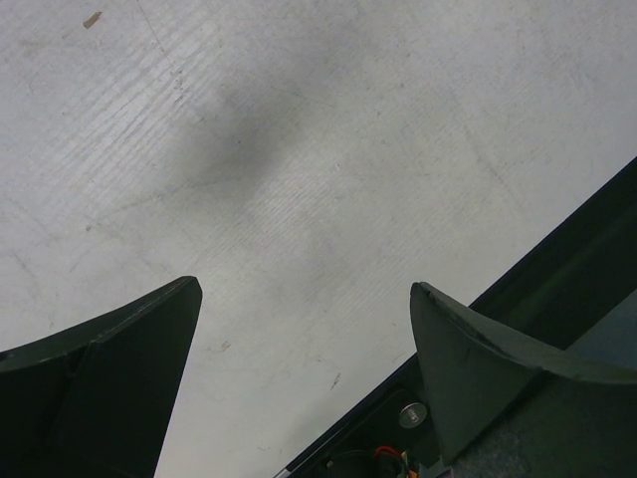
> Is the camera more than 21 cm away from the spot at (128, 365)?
No.
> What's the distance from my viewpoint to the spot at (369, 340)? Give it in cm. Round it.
34 cm.
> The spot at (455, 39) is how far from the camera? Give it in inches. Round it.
11 in.
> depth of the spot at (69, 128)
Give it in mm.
231 mm.
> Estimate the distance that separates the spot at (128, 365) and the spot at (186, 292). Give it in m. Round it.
0.04 m.
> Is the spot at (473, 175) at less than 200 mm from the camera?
No.
